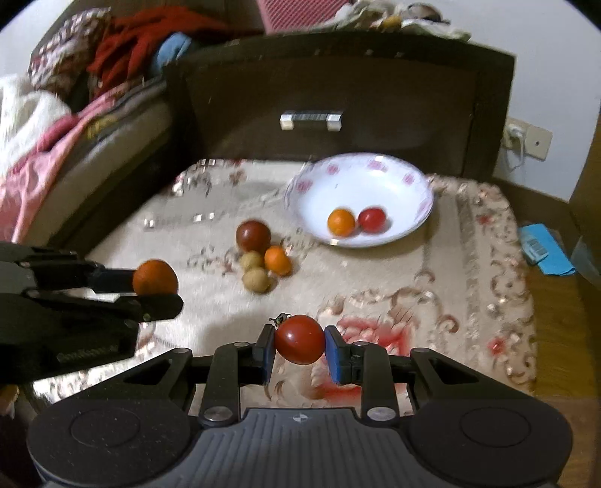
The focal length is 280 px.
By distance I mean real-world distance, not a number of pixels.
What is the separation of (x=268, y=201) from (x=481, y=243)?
0.29 m

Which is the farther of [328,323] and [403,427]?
[328,323]

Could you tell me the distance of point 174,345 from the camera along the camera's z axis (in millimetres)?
263

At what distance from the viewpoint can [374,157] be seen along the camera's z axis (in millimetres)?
372

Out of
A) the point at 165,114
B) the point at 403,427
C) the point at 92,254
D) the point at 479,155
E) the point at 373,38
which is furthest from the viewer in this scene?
the point at 165,114

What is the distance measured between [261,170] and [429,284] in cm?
31.9

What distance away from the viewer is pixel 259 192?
1.346 ft

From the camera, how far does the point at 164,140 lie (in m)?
0.47

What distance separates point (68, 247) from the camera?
0.31 meters

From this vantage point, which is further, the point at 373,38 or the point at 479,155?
the point at 479,155

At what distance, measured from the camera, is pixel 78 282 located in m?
0.14

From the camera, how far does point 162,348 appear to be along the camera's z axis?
26.1 centimetres

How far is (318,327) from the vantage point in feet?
0.45

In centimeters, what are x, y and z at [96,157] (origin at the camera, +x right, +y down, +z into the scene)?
(-32.6, -17.0, 32.4)

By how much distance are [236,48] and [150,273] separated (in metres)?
0.35

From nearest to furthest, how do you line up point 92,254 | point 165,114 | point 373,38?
point 373,38, point 92,254, point 165,114

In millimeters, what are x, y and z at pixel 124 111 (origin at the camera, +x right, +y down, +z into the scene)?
(-313, -267, 357)

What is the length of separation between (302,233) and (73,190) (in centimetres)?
35.3

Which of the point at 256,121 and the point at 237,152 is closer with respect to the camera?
the point at 256,121

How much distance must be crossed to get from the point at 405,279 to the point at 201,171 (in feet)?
1.33

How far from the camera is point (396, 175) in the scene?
0.36 meters

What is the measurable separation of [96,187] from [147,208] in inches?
4.02

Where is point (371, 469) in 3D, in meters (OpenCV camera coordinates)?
(0.013, 0.038, 0.040)
